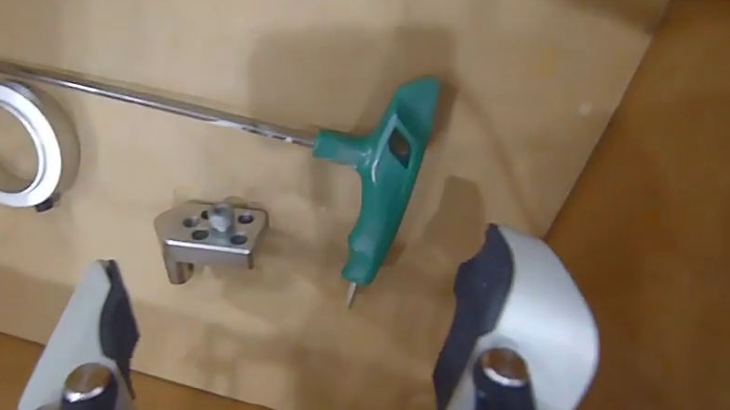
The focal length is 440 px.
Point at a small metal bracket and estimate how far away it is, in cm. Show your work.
Position in the image: (212, 242)
Opposite edges: (161, 247), (267, 224)
Span in pixels = sqrt((267 - 161)**2 + (247 - 224)**2) = 108 px
Real span ~ 4.1 cm
Depth = focal length * real span / span in pixels = 440 * 4.1 / 108 = 16.7 cm
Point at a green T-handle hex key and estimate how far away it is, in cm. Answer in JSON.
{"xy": [388, 174], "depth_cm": 14.9}
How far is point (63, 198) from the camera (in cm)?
19.3
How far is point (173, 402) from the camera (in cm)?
22.1
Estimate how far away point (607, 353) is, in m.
0.125
